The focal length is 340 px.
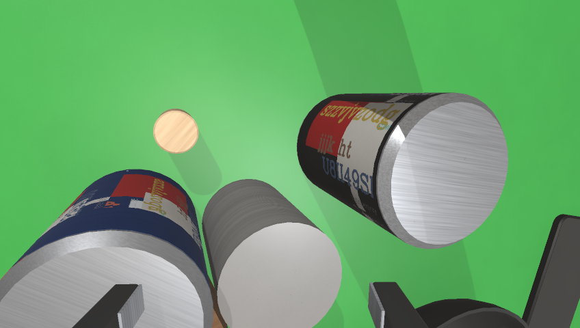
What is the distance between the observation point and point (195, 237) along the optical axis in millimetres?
157

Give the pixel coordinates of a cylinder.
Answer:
[268,259]

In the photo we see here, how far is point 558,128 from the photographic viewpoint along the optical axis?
327mm

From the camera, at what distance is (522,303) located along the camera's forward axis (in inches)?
14.22

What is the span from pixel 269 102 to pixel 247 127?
0.89 inches

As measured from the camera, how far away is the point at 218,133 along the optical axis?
0.733 ft

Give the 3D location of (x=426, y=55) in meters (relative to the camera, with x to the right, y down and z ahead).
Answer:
(0.107, -0.086, 0.263)

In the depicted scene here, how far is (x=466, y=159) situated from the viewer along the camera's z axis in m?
0.153

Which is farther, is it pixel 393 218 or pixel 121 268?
pixel 393 218

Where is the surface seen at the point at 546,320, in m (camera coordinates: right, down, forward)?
(0.281, 0.171, 0.367)

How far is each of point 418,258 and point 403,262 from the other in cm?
1.7

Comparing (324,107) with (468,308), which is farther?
(468,308)

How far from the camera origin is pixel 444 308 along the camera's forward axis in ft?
0.849

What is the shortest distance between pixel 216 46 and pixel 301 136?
0.080 m

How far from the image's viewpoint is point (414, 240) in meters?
0.153

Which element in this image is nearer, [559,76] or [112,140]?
[112,140]

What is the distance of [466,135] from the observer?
0.150m

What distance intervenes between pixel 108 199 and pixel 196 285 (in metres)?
0.058

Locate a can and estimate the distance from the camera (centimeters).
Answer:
(113, 251), 11.1 centimeters

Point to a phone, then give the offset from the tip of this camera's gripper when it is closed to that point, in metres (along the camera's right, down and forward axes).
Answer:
(557, 277), offset (0.296, 0.078, 0.248)
